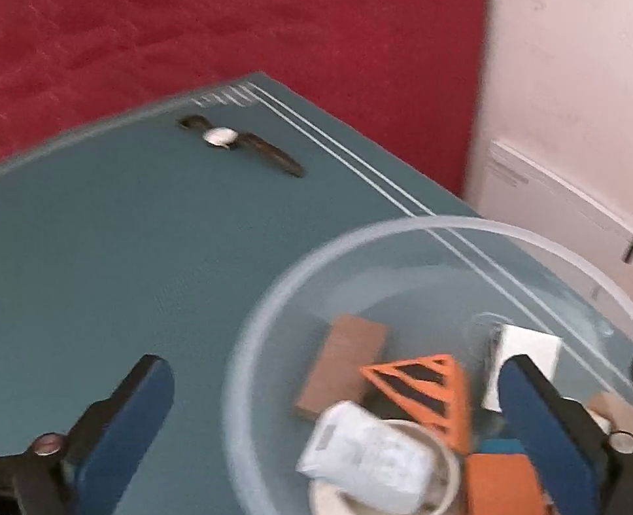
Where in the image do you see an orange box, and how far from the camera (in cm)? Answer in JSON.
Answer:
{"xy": [500, 514], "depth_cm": 11.6}

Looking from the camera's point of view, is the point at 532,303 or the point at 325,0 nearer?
the point at 532,303

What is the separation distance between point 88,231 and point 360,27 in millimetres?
502

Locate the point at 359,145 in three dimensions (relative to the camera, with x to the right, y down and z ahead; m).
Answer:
(0.041, -0.106, 0.372)

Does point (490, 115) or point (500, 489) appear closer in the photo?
point (500, 489)

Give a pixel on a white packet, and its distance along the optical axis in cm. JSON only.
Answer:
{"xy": [369, 455], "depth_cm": 13.2}

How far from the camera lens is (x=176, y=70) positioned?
0.473 m

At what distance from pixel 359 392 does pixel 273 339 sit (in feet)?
0.155

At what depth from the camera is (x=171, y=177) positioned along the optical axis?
1.121ft

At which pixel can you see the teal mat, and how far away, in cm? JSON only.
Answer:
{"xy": [8, 305], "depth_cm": 23.5}

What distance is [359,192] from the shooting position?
0.318 meters

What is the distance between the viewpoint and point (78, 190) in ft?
1.096

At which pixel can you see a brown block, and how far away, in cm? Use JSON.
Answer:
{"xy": [342, 363], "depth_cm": 19.2}

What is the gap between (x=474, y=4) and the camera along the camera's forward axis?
63.2 cm

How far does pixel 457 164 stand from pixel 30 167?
0.846m

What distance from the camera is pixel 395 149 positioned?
2.473 feet

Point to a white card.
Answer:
(529, 347)

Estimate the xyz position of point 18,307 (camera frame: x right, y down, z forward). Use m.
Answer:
(-0.218, 0.038, 0.235)

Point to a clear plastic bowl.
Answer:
(270, 305)

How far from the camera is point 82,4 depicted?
357 millimetres

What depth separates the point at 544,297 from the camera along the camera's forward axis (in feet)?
0.747

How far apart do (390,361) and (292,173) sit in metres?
0.190
